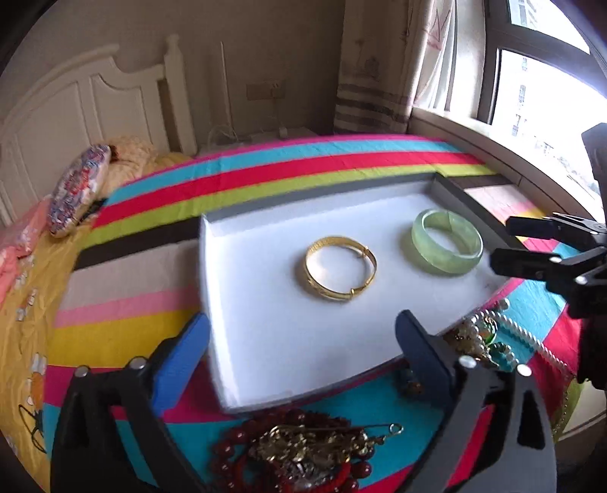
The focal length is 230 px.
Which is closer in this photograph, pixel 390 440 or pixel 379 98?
pixel 390 440

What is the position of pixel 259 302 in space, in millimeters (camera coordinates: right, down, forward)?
(-32, 38, 169)

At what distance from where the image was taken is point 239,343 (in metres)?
0.145

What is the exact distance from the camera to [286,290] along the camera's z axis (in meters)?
0.176

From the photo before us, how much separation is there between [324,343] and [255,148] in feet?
1.278

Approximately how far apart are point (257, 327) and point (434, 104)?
87.5cm

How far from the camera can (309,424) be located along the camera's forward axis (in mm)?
102

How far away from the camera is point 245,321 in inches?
6.18

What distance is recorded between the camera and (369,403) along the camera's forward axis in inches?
4.55

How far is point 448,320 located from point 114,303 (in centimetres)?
29.3

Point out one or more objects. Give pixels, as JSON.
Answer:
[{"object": "patterned pillow", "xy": [75, 189]}, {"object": "window sill", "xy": [493, 151]}, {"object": "green jade bangle", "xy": [446, 241]}, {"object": "gold bangle", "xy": [340, 268]}]

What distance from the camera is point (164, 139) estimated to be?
823mm

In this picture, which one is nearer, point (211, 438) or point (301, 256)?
point (211, 438)

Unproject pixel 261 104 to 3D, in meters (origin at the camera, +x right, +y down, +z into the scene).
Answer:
(-0.185, -0.656, 0.902)

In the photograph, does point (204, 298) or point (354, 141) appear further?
point (354, 141)

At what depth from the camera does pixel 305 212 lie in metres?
0.239

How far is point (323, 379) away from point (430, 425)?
0.079m

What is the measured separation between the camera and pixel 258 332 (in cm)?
15.1
